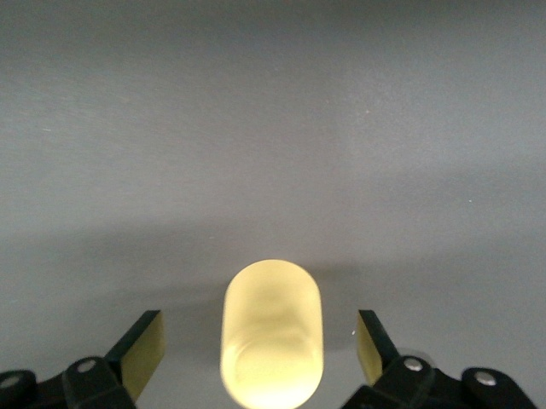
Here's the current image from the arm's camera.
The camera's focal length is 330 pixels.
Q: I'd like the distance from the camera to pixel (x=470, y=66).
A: 23.6 centimetres
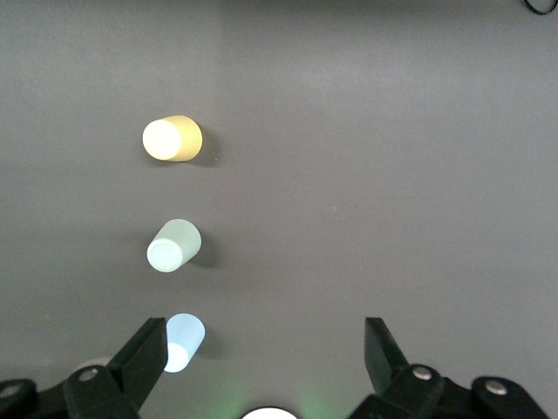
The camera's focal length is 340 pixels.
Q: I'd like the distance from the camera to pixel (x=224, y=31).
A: 52.2 centimetres
